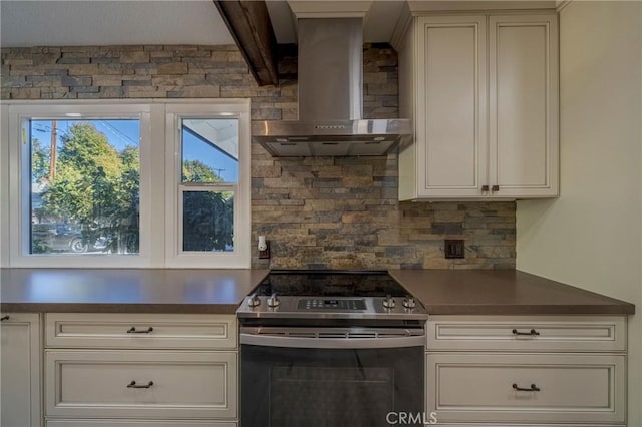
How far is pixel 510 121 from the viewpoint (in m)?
1.62

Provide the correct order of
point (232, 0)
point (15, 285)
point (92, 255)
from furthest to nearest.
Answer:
1. point (92, 255)
2. point (15, 285)
3. point (232, 0)

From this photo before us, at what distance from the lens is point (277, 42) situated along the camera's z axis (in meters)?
1.97

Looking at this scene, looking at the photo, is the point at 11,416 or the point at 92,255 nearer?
the point at 11,416

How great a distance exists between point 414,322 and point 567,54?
1.48 metres

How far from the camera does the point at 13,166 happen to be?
2105 mm

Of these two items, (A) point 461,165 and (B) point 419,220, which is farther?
(B) point 419,220

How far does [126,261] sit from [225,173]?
0.85m

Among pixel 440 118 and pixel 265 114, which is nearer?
pixel 440 118

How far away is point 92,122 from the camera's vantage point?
2.12 meters

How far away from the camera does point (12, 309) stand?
4.25ft

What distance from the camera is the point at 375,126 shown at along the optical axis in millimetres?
1482

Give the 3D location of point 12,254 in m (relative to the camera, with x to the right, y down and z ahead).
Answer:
(-2.01, 0.26, 2.09)

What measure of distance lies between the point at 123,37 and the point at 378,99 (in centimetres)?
158

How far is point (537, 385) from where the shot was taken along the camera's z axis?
1.29m

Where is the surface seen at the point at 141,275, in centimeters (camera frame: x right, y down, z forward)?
(-103, 36, 186)

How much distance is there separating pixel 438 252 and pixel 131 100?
2157 mm

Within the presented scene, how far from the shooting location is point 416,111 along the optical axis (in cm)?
163

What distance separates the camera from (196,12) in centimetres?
170

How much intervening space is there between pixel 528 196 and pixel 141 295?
190 centimetres

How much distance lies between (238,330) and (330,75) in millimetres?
1287

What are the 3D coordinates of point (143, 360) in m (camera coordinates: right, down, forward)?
(-0.72, 0.60, 1.31)

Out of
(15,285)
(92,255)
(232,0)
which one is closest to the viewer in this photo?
(232,0)
